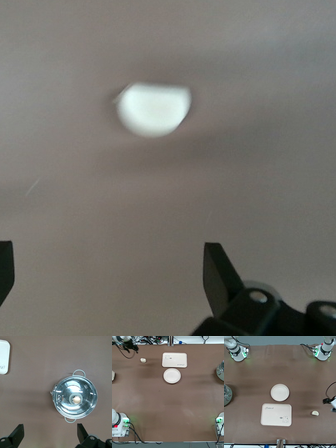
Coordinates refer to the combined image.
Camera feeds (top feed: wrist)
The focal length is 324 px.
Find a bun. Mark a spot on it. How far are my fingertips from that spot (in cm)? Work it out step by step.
Where the fingertips would meet: pixel (108, 261), depth ≈ 16.4 cm
Bun: pixel (152, 107), depth ≈ 31.2 cm
Ahead = object depth - fingertip depth = 31.2 - 16.4 = 14.8 cm
Right of the fingertips ≈ 3.3 cm
Down from the fingertips ≈ -9.3 cm
Straight-line distance = √(ahead² + right² + down²) = √(14.8² + 3.3² + (-9.3)²) = 17.8 cm
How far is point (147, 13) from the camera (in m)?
0.32
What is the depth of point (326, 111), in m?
0.35
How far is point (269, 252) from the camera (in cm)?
37.9
